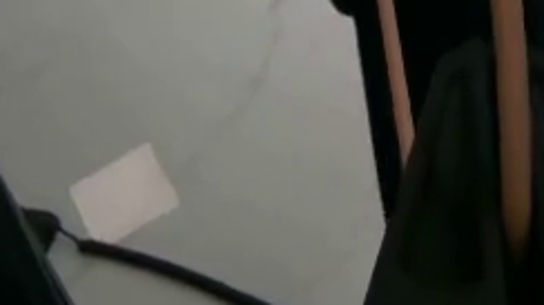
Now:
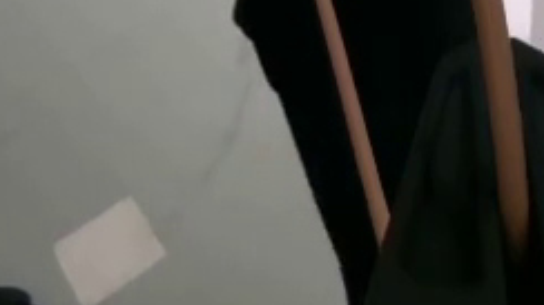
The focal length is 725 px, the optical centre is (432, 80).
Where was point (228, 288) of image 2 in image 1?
[249, 227]
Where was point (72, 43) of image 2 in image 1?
out of view
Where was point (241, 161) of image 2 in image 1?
[267, 107]
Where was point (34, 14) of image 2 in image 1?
out of view
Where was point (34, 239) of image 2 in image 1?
[63, 169]
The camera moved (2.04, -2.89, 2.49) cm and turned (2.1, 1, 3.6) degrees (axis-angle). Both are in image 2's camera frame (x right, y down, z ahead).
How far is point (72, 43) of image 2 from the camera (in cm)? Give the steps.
In image 1: out of view, so can't triangulate
Estimated depth ≈ 149.8 cm
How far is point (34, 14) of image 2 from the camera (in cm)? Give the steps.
In image 1: out of view, so can't triangulate
Estimated depth ≈ 155.3 cm
